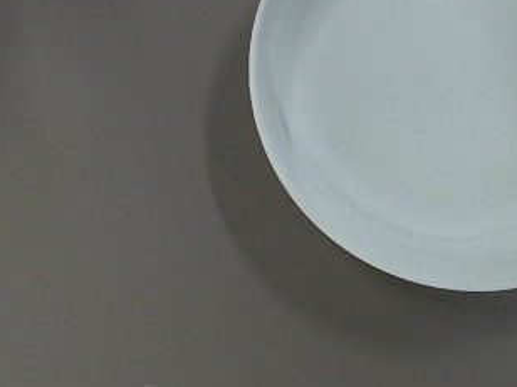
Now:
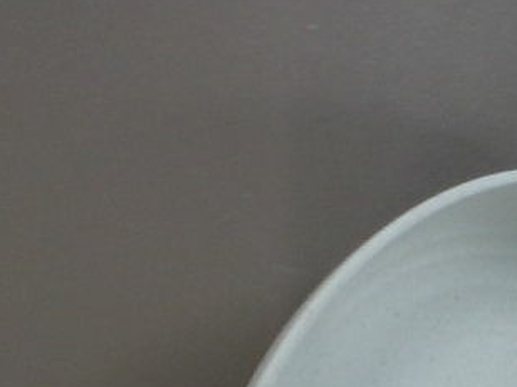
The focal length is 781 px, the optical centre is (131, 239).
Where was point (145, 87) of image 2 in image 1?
out of view
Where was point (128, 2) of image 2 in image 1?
out of view
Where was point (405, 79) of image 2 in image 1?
out of view
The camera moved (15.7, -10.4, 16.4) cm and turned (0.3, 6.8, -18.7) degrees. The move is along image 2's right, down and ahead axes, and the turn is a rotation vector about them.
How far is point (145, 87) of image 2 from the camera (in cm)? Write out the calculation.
In image 1: out of view, so can't triangulate
Estimated depth ≈ 24.5 cm
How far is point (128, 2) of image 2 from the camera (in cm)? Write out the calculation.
In image 1: out of view, so can't triangulate
Estimated depth ≈ 24.7 cm
